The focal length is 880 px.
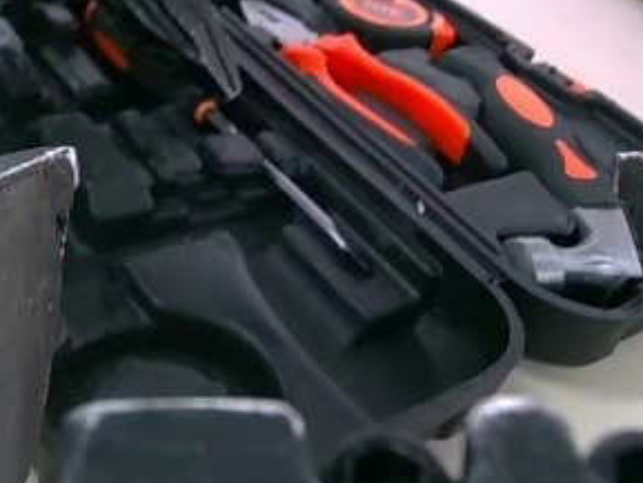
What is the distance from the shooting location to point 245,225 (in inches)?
10.88

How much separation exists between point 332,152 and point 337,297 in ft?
0.21

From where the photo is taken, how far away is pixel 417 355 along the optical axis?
10.08 inches

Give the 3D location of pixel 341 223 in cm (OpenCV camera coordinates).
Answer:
(0.7, -0.7, 28.9)

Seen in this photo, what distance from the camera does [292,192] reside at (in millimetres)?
287

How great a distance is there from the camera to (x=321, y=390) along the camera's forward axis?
0.23 metres

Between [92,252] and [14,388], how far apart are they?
18.3 cm

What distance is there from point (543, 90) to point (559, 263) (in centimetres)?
12.8

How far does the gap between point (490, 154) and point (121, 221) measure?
5.77 inches

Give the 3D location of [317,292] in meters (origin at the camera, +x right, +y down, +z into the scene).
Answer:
(-0.001, 0.014, 0.260)

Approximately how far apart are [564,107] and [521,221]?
0.10m

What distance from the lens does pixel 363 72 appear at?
0.36 meters

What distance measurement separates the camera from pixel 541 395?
0.880ft

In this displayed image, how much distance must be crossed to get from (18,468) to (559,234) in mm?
256

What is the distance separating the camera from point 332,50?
365 mm

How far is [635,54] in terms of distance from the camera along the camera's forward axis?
1.764ft

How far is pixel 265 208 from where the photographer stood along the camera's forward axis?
28.6 cm

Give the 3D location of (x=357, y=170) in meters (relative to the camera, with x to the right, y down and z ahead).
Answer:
(0.012, -0.025, 0.298)
